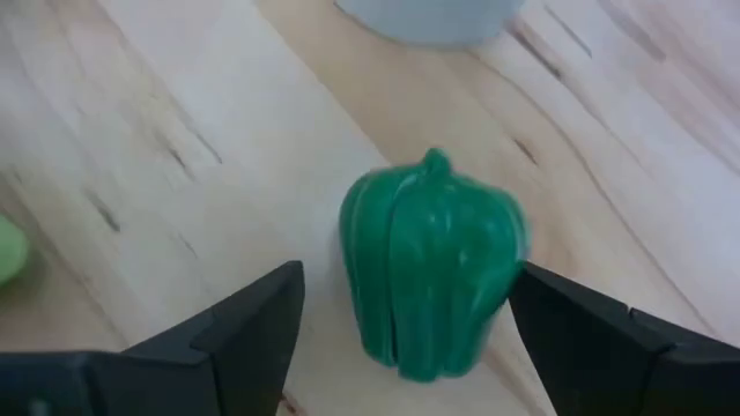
Sideways adjustment for the dark green pepper @ column 430, row 277 in cm? Right 0.2 cm.
